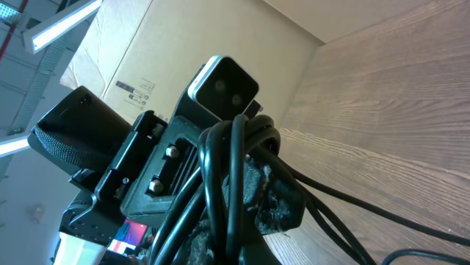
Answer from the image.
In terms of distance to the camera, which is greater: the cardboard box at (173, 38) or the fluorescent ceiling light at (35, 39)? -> The fluorescent ceiling light
